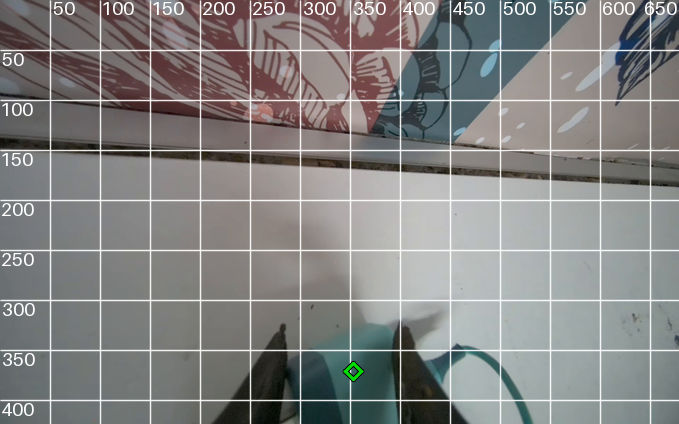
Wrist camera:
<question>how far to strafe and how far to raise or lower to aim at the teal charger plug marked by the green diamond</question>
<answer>right: 6 mm / down: 4 mm</answer>
